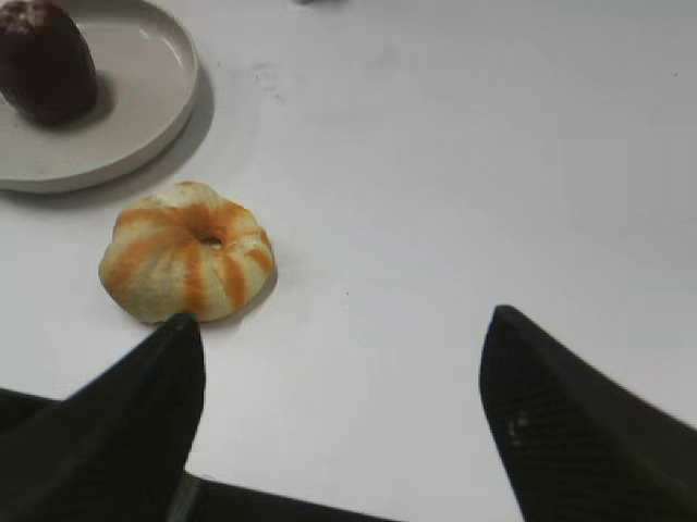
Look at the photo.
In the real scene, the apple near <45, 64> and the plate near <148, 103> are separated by 8.0 cm, point to point.
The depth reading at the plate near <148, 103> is 44.4 cm.
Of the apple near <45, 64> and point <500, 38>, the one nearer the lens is the apple near <45, 64>.
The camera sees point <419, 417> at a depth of 31.3 cm.
